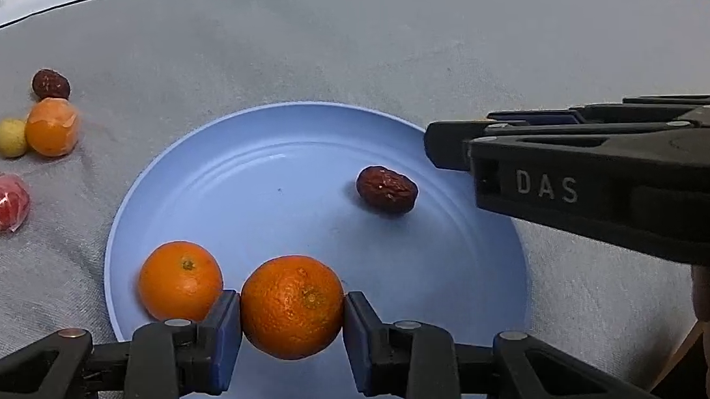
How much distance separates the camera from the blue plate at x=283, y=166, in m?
0.280 m

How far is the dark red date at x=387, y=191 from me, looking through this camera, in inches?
10.1 in

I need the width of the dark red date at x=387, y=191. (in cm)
2.4 cm

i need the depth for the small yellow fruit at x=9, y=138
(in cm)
27.2 cm

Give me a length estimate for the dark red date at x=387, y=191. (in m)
0.035 m

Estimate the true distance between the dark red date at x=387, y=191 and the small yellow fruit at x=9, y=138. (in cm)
23.5 cm

